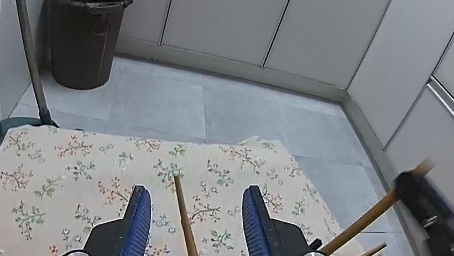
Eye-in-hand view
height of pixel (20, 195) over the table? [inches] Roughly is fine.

0 inches

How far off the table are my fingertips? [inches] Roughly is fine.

11 inches

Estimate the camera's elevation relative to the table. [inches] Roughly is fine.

15 inches

